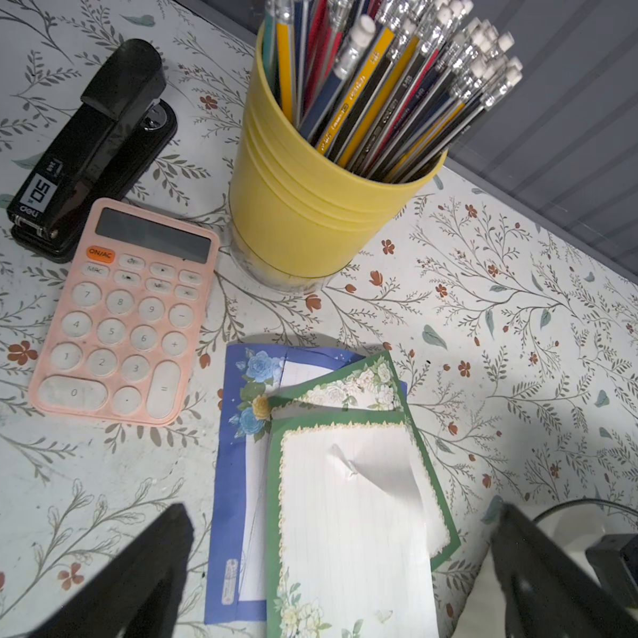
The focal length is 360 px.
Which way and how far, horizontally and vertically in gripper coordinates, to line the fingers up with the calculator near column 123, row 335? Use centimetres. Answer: Left by 14.3 cm, then down by 2.8 cm.
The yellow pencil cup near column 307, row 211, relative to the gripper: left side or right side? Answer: Left.
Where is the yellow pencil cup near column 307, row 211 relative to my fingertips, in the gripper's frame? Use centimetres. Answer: Left by 1.8 cm, then up by 4.9 cm, then forward by 13.7 cm.
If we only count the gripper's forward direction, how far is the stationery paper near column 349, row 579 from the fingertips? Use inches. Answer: 3.6 in.
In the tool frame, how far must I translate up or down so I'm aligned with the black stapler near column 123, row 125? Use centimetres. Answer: Up by 8.8 cm.
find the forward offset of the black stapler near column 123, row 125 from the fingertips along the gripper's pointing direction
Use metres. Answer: 0.213 m.
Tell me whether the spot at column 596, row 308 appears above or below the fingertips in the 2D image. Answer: Above.
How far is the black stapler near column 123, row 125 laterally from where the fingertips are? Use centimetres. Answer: Left by 14.9 cm.
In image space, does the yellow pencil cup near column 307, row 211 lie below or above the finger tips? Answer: Above.
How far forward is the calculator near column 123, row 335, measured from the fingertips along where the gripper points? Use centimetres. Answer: 14.4 cm.
